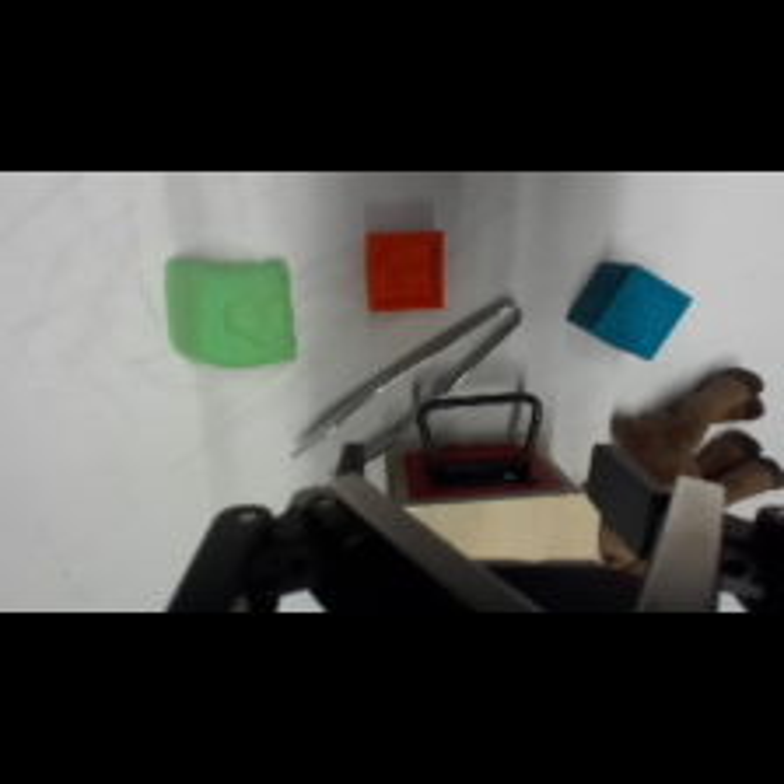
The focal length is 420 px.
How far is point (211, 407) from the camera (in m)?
0.382
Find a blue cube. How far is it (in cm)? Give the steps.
Location: (628, 309)
Edge pixels: (585, 282), (666, 331)
Apparent size = sqrt((666 - 585)^2 + (331 - 282)^2) = 95 px
True size: about 7.5 cm
Distance from the camera = focal length * true size / apparent size = 420 * 7.5 / 95 = 33.2 cm
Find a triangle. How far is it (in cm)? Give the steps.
Location: (229, 309)
Edge pixels: (169, 313), (292, 313)
Apparent size = 292 - 169 = 123 px
True size: about 9.3 cm
Distance from the camera = focal length * true size / apparent size = 420 * 9.3 / 123 = 31.8 cm
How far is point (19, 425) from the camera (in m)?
0.378
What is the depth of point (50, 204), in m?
0.328
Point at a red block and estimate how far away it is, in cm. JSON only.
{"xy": [404, 271], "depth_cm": 30.9}
